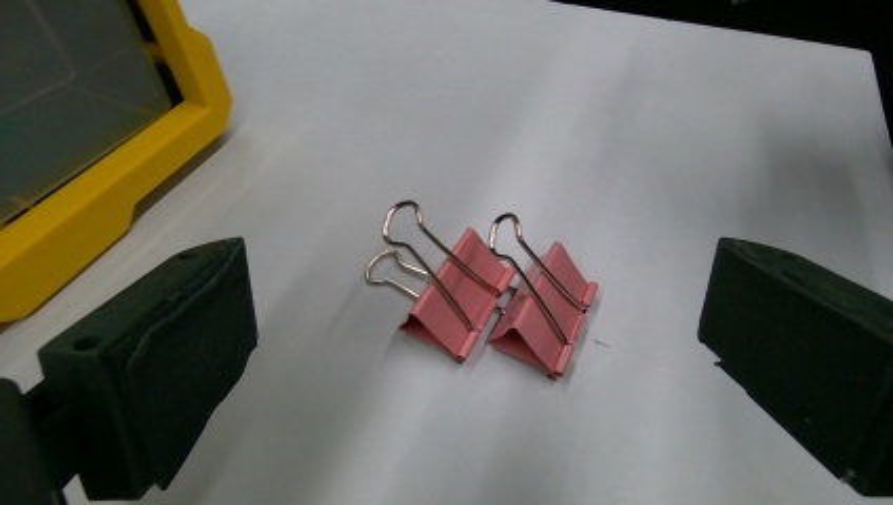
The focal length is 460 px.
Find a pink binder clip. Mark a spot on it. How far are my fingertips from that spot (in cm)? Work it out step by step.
Where the fingertips would meet: at (487, 260), depth ≈ 11.2 cm
Pink binder clip: at (538, 329), depth ≈ 15.6 cm
Ahead = object depth - fingertip depth = 15.6 - 11.2 = 4.4 cm
Right of the fingertips ≈ 2.1 cm
Down from the fingertips ≈ 2.4 cm
Distance = sqrt(ahead^2 + right^2 + down^2) = sqrt(4.4^2 + 2.1^2 + 2.4^2) = 5.4 cm
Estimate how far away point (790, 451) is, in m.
0.148
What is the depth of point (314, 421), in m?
0.150
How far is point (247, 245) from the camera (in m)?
0.196
